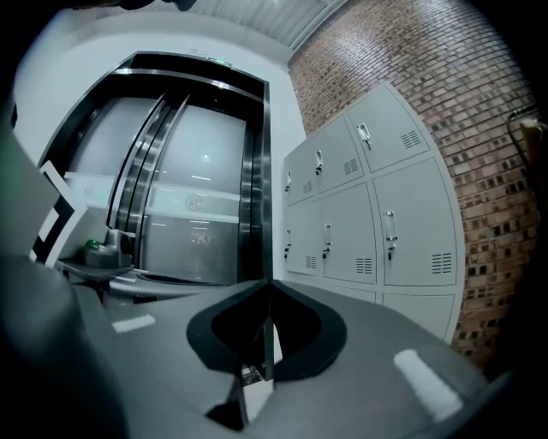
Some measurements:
1. Can the camera see the lockers right now?
Yes.
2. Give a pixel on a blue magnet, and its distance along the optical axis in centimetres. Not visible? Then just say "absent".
absent
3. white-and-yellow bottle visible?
No.
4. What distance separates the surface at (191, 126) from the camera?
About 90.6cm from the camera.
